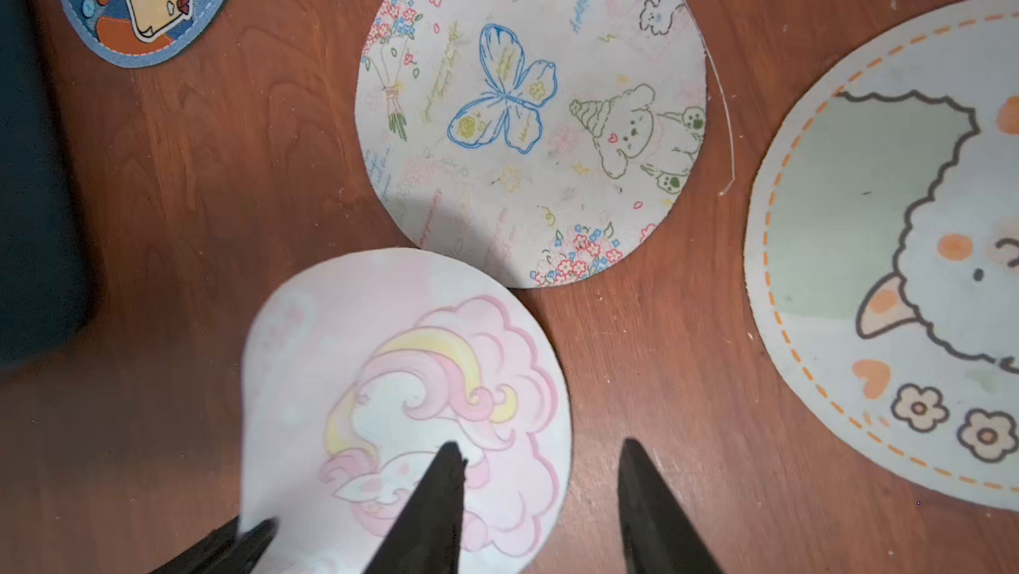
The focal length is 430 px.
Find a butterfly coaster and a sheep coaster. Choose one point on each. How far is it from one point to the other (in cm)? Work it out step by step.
Butterfly coaster: at (528, 106), depth: about 20.9 cm
Sheep coaster: at (979, 259), depth: about 16.2 cm
Gap across the image: about 18.5 cm
Depth gap = 20.9 - 16.2 = 4.7 cm
Total distance = sqrt(gap across the image^2 + depth gap^2) = sqrt(18.5^2 + 4.7^2) = 19.1 cm
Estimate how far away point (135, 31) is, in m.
0.281
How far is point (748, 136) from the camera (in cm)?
18.3
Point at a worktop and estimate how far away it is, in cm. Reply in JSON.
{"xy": [681, 378], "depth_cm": 19.1}
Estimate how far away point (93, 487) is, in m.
0.301
